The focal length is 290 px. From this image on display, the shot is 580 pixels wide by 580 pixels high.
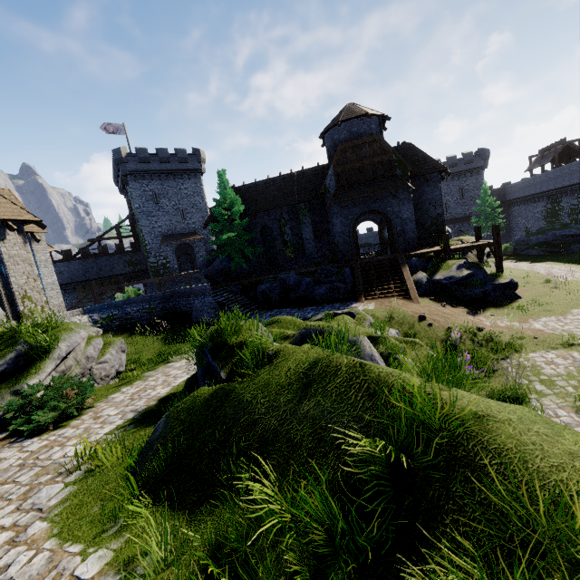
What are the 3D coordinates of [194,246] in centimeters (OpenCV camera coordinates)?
(-1406, -633, 4266)

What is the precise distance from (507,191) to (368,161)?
145ft

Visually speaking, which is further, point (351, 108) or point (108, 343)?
point (351, 108)

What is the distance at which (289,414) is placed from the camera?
405cm

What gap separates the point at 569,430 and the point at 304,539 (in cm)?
322

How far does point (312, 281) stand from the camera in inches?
800

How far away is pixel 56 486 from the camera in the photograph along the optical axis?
478 centimetres

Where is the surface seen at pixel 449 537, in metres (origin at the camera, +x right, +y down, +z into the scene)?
(1.40, 2.19, 2.56)

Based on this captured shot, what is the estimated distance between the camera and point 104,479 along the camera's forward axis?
4.72 metres

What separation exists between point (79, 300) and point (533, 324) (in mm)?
43654

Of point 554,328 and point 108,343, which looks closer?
point 108,343

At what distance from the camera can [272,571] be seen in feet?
8.83

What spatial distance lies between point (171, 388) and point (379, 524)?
24.3 feet

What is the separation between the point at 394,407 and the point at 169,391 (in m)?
6.97

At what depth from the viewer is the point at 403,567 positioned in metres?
2.53

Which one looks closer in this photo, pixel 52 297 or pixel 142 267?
pixel 52 297

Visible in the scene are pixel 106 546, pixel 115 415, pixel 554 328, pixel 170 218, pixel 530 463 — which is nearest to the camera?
pixel 530 463

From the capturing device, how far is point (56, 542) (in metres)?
3.64

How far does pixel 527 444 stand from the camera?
2.96 m

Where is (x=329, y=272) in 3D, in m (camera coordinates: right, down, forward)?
(2.78, -1.25, 20.48)

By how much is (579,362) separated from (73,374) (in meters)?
17.4

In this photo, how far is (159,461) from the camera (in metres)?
4.40

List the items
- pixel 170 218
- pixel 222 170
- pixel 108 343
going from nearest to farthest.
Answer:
pixel 108 343 < pixel 222 170 < pixel 170 218
